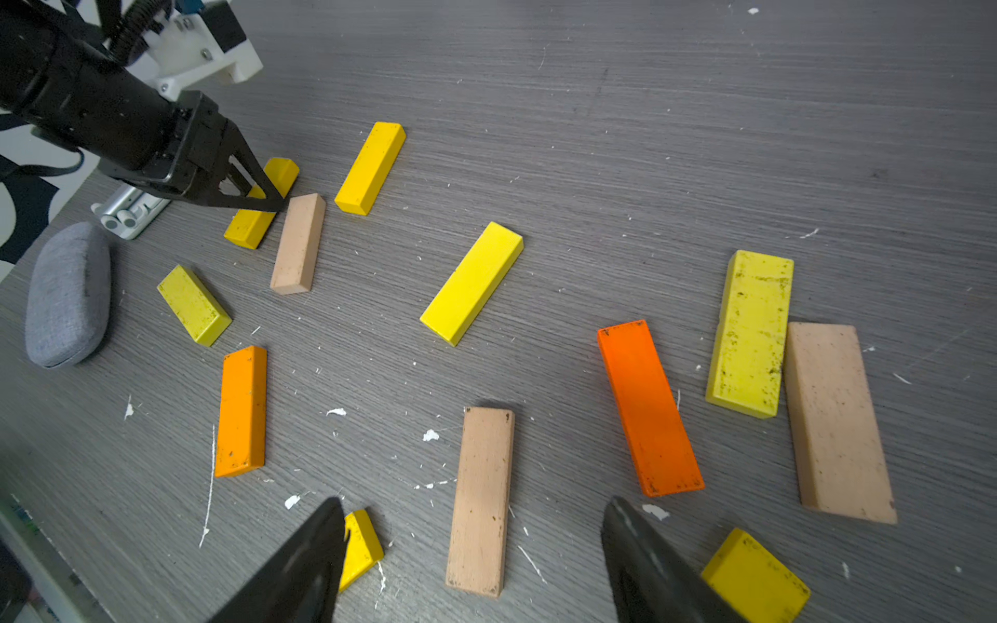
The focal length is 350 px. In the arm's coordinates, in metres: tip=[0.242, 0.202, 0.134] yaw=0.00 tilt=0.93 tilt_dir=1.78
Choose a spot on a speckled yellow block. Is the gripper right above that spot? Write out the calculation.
Speckled yellow block: pixel (251, 221)
Going straight down, the gripper lands at: (539, 502)
Error right in the image: about -0.259 m
Error up in the image: about 0.219 m
Image right, in the arm's axes = (cos(yaw), sin(yaw)) = (cos(0.00), sin(0.00)) = (1.000, 0.000)
Image up, in the arm's axes = (-sin(yaw), cos(yaw)) = (0.000, 1.000)
Move = error right * image right + error up * image up = -0.259 * (1.000, 0.000) + 0.219 * (0.000, 1.000) = (-0.259, 0.219) m
New position = tip + move = (0.242, 0.202) + (-0.259, 0.219) = (-0.017, 0.421) m
Distance to move = sqrt((-0.259)^2 + 0.219^2) = 0.339 m
Lined up (within 0.02 m)? 0.339 >= 0.02, so no
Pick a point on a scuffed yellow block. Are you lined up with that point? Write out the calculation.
Scuffed yellow block: pixel (202, 316)
Going straight down, the gripper lands at: (539, 502)
Error right in the image: about -0.288 m
Error up in the image: about 0.132 m
Image right, in the arm's axes = (cos(yaw), sin(yaw)) = (cos(0.00), sin(0.00)) = (1.000, 0.000)
Image up, in the arm's axes = (-sin(yaw), cos(yaw)) = (0.000, 1.000)
Move = error right * image right + error up * image up = -0.288 * (1.000, 0.000) + 0.132 * (0.000, 1.000) = (-0.288, 0.132) m
New position = tip + move = (0.242, 0.202) + (-0.288, 0.132) = (-0.046, 0.334) m
Distance to move = sqrt((-0.288)^2 + 0.132^2) = 0.317 m
Lined up (within 0.02 m)? 0.317 >= 0.02, so no
